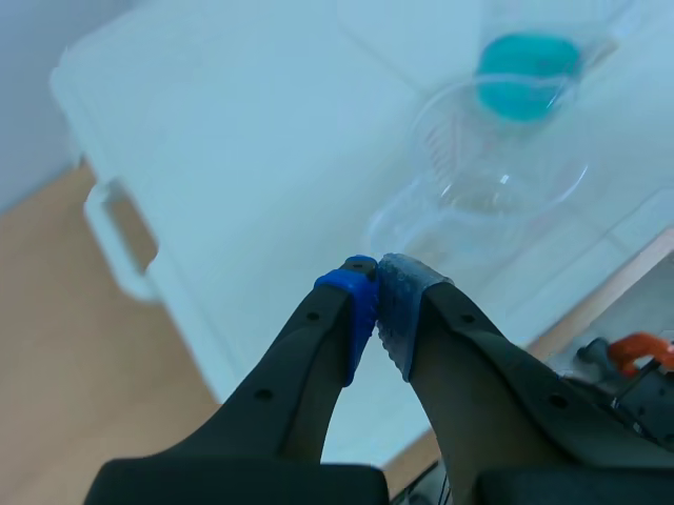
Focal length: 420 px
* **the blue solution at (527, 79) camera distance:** 304 millimetres.
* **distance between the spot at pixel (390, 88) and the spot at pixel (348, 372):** 329 millimetres.
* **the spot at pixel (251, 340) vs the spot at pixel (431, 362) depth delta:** 188 millimetres.
